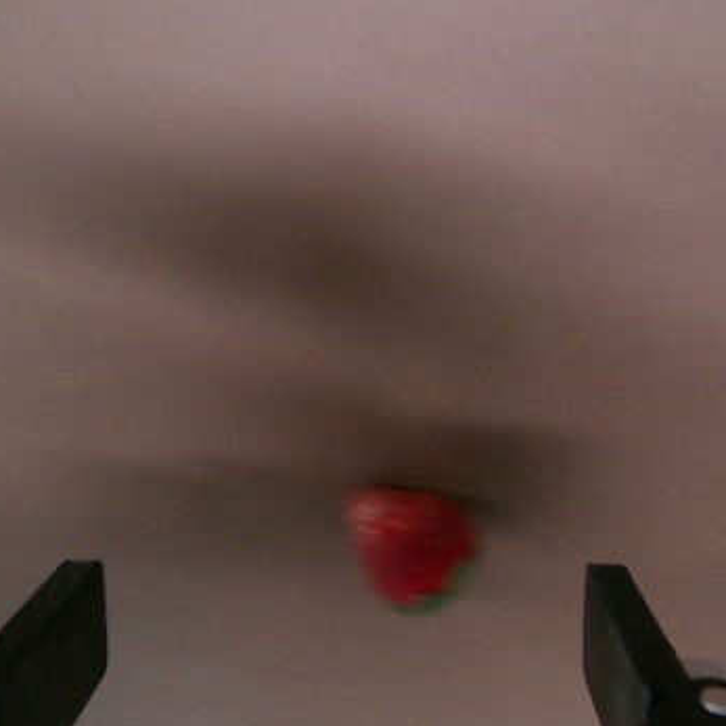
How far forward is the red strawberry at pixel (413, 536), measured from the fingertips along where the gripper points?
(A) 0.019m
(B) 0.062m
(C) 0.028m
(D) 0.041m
(D) 0.041m

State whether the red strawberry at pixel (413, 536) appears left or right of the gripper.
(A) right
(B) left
(A) right

